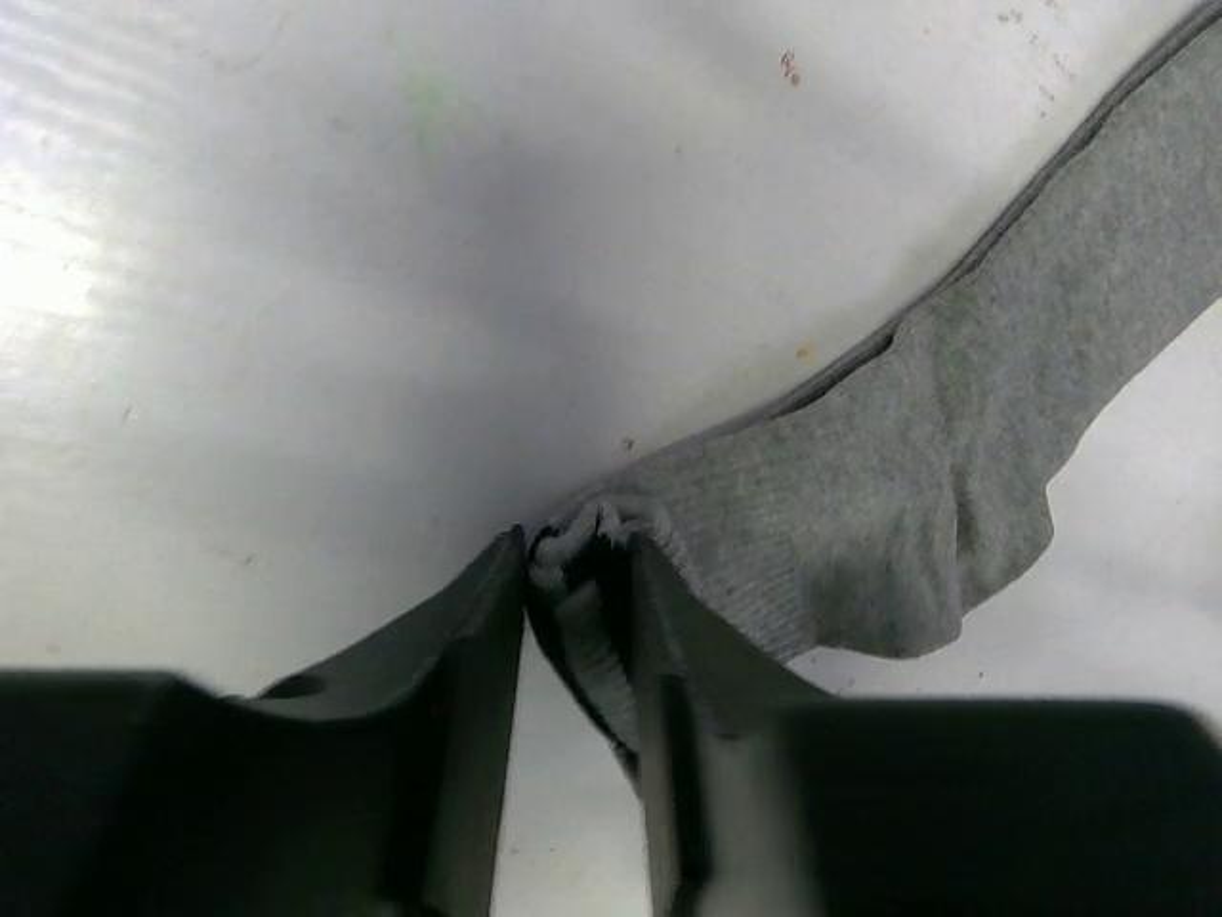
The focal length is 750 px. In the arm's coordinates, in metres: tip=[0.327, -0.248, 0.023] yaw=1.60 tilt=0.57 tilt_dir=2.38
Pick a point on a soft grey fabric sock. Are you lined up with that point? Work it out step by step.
Soft grey fabric sock: at (850, 520)
Going straight down, the gripper lands at: (573, 544)
Offset right in the picture: about 0.073 m
Offset up in the picture: about -0.012 m (measured in the arm's xy plane; from this camera angle, the point appears above the landing spot)
Picture right, in the arm's axes = (cos(yaw), sin(yaw)) = (cos(1.60), sin(1.60)) = (-0.029, 1.000)
Picture up, in the arm's axes = (-sin(yaw), cos(yaw)) = (-1.000, -0.029)
Move = offset right * picture right + offset up * picture up = 0.073 * (-0.029, 1.000) + (-0.012) * (-1.000, -0.029) = (0.010, 0.073) m
New position = tip + move = (0.327, -0.248) + (0.010, 0.073) = (0.337, -0.175) m
Length of the move = sqrt(0.010^2 + 0.073^2) = 0.074 m
Lined up (within 0.02 m)? 0.074 >= 0.02, so no
